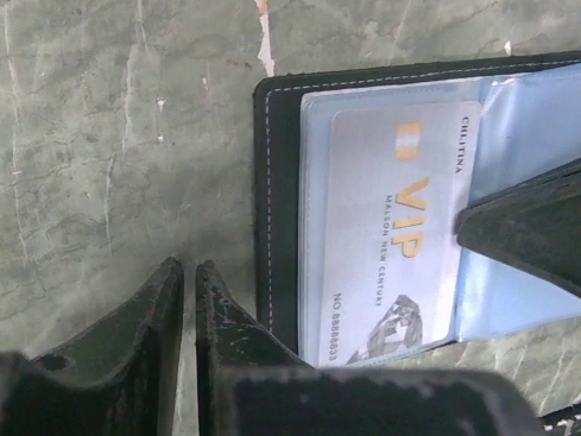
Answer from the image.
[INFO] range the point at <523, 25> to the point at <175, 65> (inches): 4.6
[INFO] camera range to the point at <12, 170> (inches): 4.8
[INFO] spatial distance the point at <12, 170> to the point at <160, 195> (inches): 1.6
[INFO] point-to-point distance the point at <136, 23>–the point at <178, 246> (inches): 2.5
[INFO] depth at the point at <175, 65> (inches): 5.2
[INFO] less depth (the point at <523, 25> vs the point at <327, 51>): point at <327, 51>
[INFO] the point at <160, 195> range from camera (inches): 5.6
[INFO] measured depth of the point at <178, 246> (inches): 5.9
